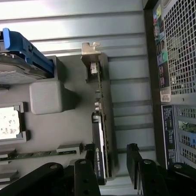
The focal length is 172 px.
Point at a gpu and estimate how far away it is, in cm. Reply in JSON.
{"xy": [101, 129], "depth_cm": 21.2}
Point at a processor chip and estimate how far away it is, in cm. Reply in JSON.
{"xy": [6, 123], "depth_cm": 26.9}
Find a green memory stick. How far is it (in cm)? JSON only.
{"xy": [33, 155], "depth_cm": 27.1}
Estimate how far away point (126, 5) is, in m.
0.298
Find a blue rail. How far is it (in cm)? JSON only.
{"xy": [17, 41], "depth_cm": 13.7}
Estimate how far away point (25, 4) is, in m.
0.297
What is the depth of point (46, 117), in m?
0.287
